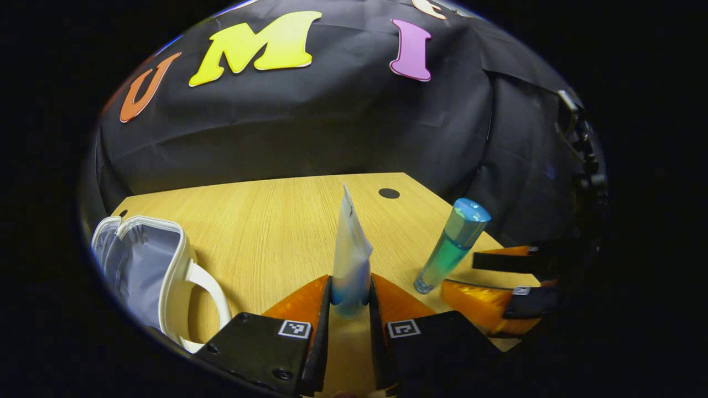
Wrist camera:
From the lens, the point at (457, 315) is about 60 mm away.
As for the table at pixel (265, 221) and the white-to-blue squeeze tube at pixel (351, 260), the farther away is the table.
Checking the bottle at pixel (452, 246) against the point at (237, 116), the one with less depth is the bottle at pixel (452, 246).
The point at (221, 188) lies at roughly 372 mm from the camera.
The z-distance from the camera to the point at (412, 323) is 62 mm.
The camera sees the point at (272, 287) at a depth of 179 mm.
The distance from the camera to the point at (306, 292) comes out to 103 mm.
